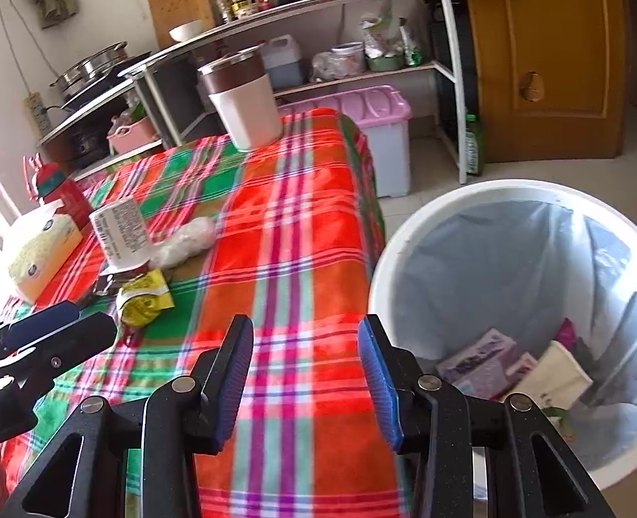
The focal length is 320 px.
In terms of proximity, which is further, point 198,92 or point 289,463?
point 198,92

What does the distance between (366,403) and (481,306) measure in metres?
0.179

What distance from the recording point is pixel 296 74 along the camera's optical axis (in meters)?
1.080

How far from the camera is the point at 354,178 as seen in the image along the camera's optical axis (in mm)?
317

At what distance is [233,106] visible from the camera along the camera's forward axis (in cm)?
36.2

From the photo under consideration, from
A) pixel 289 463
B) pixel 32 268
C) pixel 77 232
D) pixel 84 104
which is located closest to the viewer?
pixel 289 463

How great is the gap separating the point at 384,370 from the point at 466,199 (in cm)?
19.3

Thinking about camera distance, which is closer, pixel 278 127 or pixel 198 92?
pixel 278 127

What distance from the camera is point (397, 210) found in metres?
1.046

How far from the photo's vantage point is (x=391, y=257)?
203mm

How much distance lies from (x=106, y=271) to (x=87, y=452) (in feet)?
0.872

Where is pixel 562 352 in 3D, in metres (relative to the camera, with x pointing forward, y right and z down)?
(0.173, 0.180, 0.070)

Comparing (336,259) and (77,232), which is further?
(77,232)

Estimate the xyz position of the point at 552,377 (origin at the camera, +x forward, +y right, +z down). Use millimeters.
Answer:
(171, 171, 87)

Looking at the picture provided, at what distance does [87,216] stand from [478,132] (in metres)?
1.156

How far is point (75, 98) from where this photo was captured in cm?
85.3

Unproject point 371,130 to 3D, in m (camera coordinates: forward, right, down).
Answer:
(0.881, 0.162, -0.382)

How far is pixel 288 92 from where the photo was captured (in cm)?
111.8

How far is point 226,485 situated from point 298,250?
17.3cm

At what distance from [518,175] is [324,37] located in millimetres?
962

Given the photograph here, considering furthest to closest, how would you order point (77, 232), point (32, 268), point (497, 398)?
point (77, 232)
point (32, 268)
point (497, 398)

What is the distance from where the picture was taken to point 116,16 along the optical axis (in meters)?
0.946

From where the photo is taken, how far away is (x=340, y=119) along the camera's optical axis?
45.5cm
